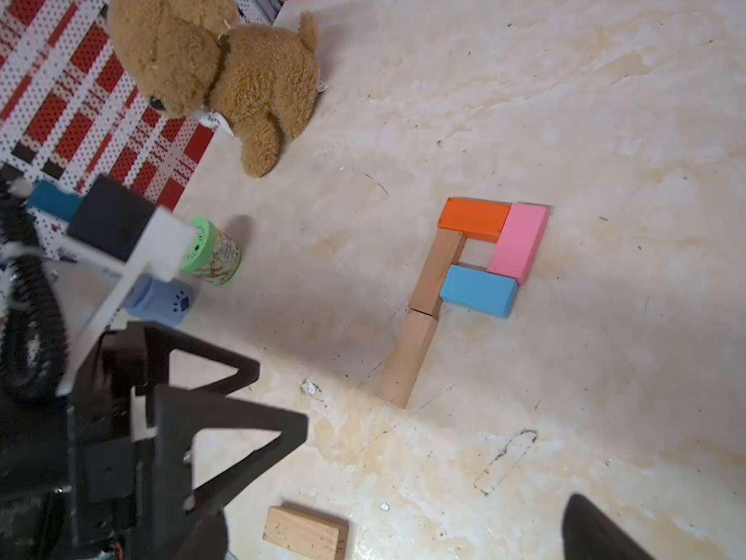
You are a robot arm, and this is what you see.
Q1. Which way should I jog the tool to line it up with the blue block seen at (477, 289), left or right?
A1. right

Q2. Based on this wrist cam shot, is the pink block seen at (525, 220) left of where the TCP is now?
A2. no

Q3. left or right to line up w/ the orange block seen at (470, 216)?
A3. right

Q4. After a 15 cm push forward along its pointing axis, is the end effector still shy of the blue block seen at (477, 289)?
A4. yes

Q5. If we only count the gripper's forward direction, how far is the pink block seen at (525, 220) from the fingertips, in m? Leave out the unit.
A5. 0.241

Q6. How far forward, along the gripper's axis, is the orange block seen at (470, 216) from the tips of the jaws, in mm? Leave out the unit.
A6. 268

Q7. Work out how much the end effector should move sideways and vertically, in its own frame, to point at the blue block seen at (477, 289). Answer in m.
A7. right: 0.072, then down: 0.030

